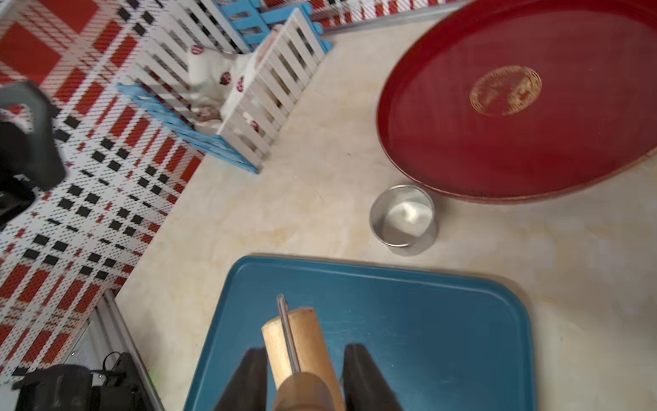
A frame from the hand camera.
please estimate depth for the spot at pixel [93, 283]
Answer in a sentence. Seen from the camera, the spot at pixel [93, 283] lies at a depth of 60.3 centimeters.
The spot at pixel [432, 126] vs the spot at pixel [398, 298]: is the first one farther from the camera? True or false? True.
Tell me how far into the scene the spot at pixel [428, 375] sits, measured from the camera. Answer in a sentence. The distance from the camera to the spot at pixel [428, 375] is 27.6 centimeters.
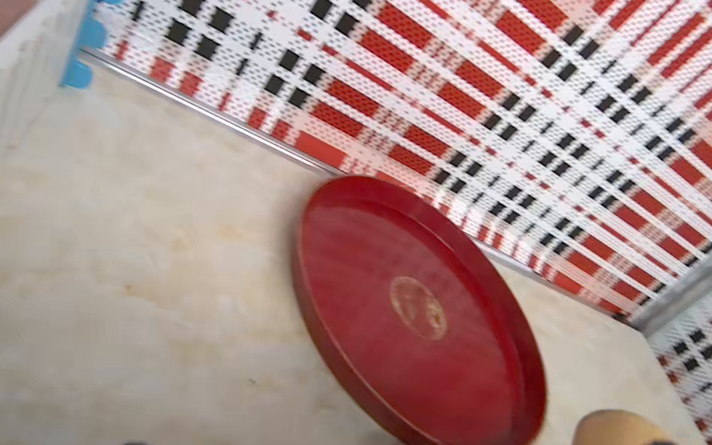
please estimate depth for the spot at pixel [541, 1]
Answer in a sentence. Seen from the camera, the spot at pixel [541, 1] lies at a depth of 52.8 centimeters.
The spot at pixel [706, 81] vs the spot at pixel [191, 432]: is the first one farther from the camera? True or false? True.
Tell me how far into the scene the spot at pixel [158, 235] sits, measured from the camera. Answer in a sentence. The distance from the camera to the spot at pixel [158, 235] is 38.4 centimeters.
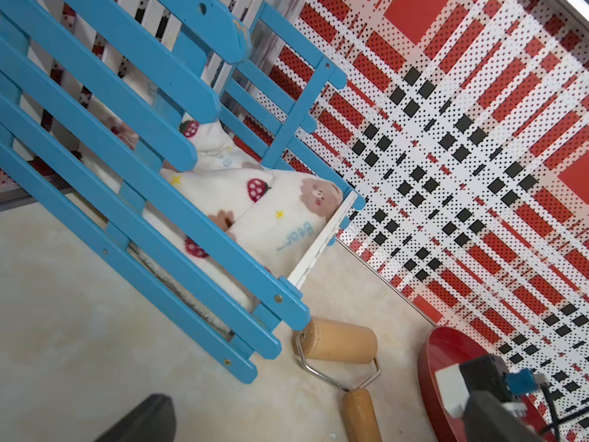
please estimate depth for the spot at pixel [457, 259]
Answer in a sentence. Seen from the camera, the spot at pixel [457, 259] lies at a depth of 56.9 centimeters.
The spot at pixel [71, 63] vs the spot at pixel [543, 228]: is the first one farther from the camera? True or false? False.
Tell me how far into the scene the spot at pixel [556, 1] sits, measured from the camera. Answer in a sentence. The distance from the camera to the spot at pixel [556, 1] is 39.2 centimeters.
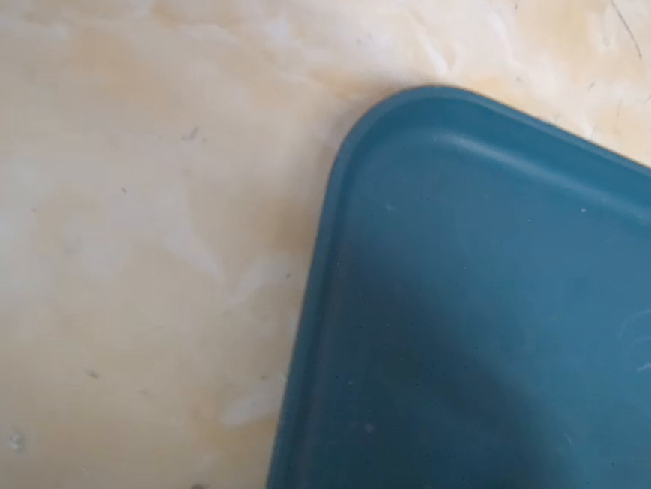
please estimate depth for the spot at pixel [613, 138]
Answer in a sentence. Seen from the camera, the spot at pixel [613, 138] lies at a depth of 15.4 centimeters.
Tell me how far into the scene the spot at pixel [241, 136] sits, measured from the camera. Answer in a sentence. The distance from the camera to the spot at pixel [241, 136] is 12.6 centimeters.
